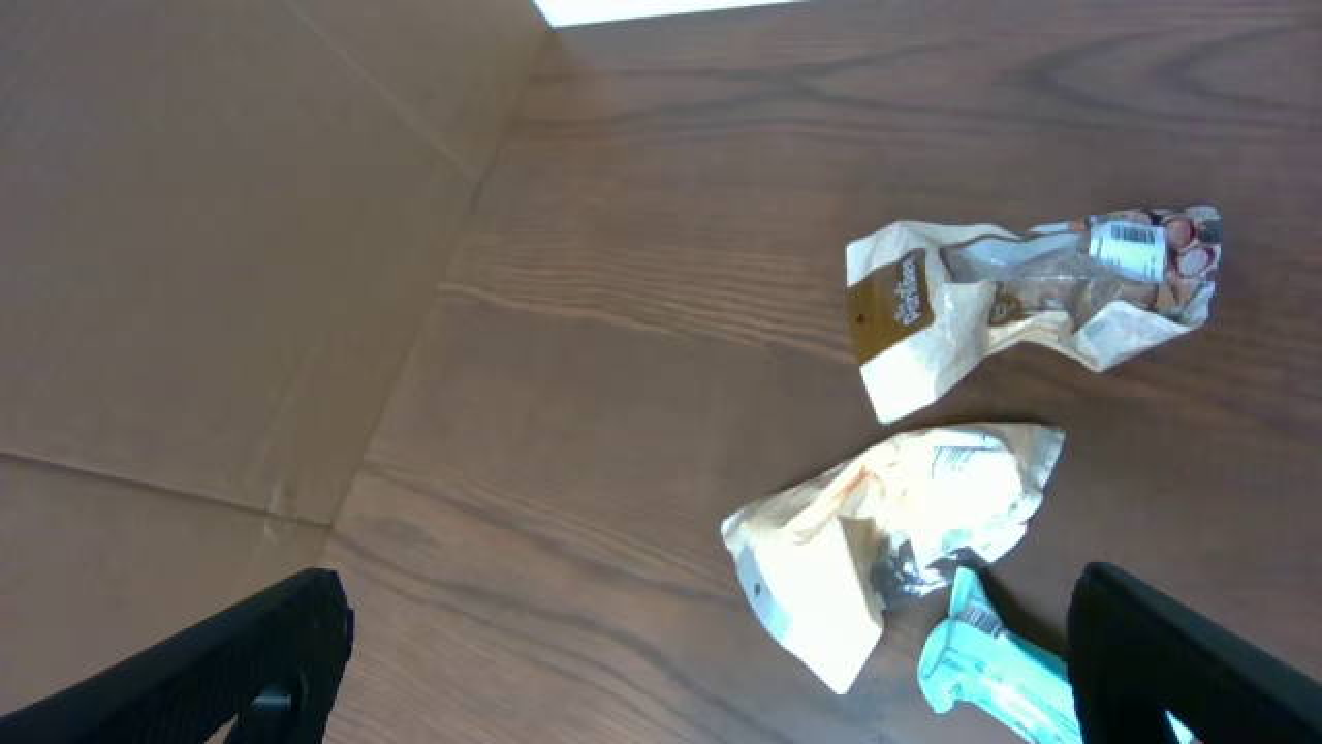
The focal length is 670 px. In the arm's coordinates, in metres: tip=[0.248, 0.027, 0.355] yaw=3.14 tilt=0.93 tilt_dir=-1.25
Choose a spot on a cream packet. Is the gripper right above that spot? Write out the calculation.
Cream packet: at (1095, 288)
Going straight down, the gripper lands at: (899, 650)
Gap right in the picture ≈ 0.138 m
Gap up in the picture ≈ 0.192 m
Picture right, in the arm's axes = (cos(yaw), sin(yaw)) = (cos(3.14), sin(3.14)) = (-1.000, 0.002)
Picture up, in the arm's axes = (-sin(yaw), cos(yaw)) = (-0.002, -1.000)
Move = gap right × picture right + gap up × picture up = 0.138 × (-1.000, 0.002) + 0.192 × (-0.002, -1.000) = (-0.138, -0.192) m
Target = tip + move = (0.248, 0.027) + (-0.138, -0.192) = (0.110, -0.165) m
Length of the move = √((-0.138)² + (-0.192)²) = 0.236 m
Lined up (within 0.02 m)? 0.236 ≥ 0.02, so no
